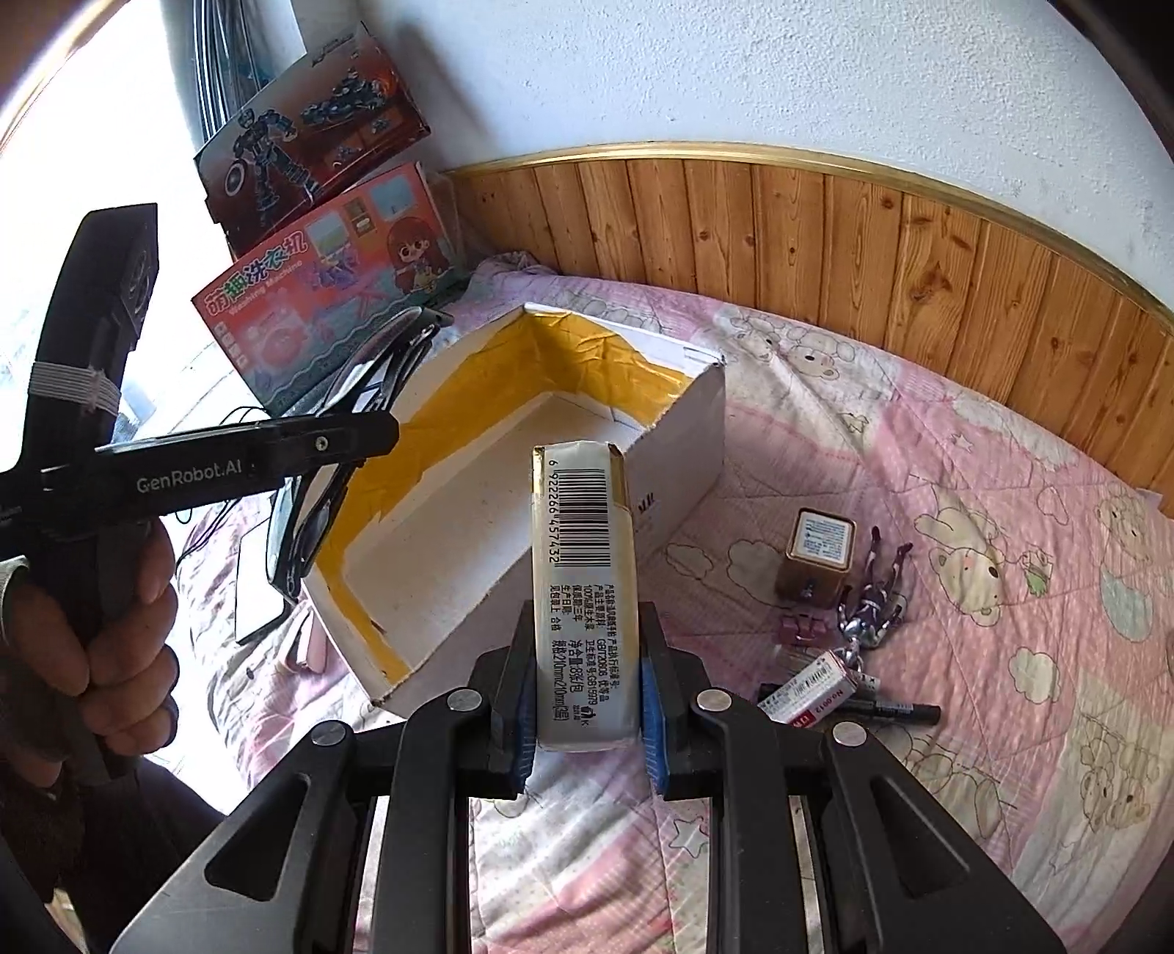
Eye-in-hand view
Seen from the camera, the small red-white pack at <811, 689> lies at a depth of 214 mm.
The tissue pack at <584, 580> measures 23 mm across.
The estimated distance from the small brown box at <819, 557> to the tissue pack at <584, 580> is 223 mm.
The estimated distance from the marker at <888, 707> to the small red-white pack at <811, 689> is 73 mm.
